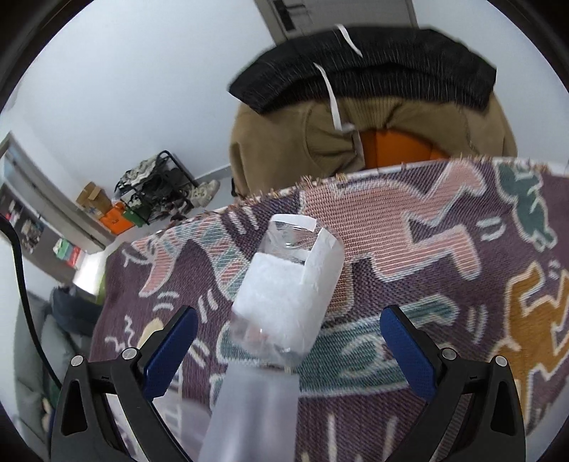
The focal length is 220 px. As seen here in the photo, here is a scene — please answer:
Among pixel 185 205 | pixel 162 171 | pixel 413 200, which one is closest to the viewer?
pixel 413 200

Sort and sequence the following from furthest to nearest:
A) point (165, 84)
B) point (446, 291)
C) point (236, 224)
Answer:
point (165, 84) → point (236, 224) → point (446, 291)

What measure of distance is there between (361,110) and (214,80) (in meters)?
1.212

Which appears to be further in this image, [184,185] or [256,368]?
[184,185]

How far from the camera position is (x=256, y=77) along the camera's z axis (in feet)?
0.944

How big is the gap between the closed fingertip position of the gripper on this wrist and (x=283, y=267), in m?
0.026

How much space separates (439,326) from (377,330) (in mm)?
54

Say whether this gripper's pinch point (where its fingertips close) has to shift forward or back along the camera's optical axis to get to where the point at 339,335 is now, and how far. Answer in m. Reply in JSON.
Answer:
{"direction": "forward", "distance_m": 0.037}

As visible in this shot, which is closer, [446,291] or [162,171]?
[446,291]

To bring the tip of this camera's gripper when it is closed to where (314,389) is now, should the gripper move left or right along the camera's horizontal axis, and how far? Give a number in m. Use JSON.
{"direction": "right", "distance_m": 0.020}

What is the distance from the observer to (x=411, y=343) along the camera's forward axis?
72 mm

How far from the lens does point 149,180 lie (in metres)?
1.398

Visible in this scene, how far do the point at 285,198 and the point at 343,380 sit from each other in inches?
6.80

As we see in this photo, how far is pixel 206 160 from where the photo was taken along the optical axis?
1.569m

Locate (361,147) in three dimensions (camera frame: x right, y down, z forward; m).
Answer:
(0.138, -0.181, 0.365)

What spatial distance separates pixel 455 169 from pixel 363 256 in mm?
135

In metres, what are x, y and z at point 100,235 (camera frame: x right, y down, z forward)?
(-2.230, -0.104, 1.904)

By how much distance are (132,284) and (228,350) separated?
211mm

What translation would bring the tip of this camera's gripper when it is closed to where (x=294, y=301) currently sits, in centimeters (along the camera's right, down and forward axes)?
(0.3, -0.1, 0.4)

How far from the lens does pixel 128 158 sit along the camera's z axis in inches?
55.42

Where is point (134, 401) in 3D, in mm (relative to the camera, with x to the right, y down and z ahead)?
(-45, 46, 39)

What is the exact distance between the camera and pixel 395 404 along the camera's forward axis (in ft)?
0.392

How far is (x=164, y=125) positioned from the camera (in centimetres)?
123.7

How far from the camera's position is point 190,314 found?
98 millimetres

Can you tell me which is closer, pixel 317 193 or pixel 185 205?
pixel 317 193

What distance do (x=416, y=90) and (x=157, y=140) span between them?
172.2cm

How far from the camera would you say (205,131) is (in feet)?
4.411
